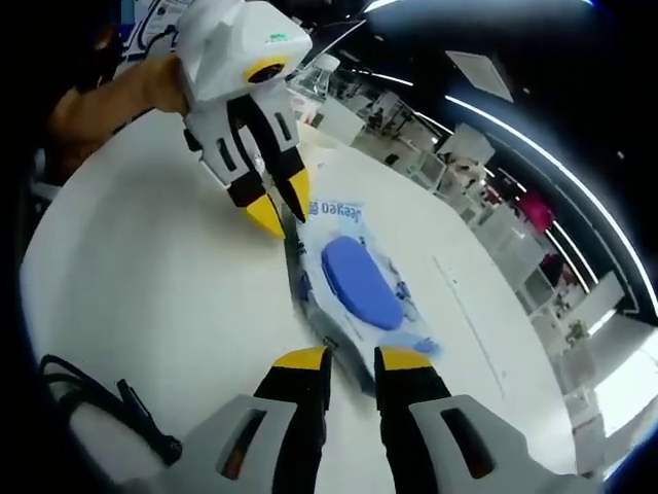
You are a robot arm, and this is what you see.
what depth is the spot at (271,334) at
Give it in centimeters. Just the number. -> 13.9
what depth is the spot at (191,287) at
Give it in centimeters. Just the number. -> 12.3
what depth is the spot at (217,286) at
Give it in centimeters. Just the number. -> 13.7
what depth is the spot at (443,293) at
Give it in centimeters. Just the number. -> 32.5
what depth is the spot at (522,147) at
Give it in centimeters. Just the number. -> 313.3
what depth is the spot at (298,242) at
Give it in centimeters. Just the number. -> 19.0
